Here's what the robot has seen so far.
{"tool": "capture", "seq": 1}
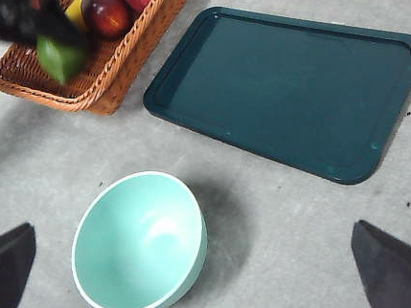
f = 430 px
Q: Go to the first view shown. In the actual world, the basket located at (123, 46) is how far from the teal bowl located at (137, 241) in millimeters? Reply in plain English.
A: approx 213mm
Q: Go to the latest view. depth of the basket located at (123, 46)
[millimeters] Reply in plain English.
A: 472mm from the camera.
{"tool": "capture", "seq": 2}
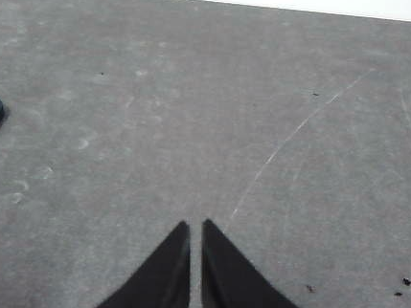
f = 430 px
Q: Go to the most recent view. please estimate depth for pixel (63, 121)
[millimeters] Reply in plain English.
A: Around 362mm.
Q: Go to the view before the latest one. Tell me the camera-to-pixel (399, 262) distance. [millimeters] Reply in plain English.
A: The camera is 100mm from pixel (399, 262).
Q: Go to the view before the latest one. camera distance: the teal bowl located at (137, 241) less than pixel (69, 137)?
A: Yes.
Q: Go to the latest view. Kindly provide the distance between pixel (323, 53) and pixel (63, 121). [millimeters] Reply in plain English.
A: Approximately 346mm.
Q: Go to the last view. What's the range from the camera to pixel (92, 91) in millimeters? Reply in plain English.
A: Roughly 409mm.
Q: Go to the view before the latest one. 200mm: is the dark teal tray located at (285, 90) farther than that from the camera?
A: Yes.
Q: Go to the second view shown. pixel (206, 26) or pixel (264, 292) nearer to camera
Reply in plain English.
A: It's pixel (264, 292).
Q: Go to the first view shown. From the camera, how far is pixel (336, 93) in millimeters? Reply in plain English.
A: Pixel (336, 93) sits about 412mm away.
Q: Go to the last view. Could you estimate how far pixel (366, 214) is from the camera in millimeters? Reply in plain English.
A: It's 317mm away.
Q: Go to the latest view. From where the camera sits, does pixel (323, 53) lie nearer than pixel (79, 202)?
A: No.
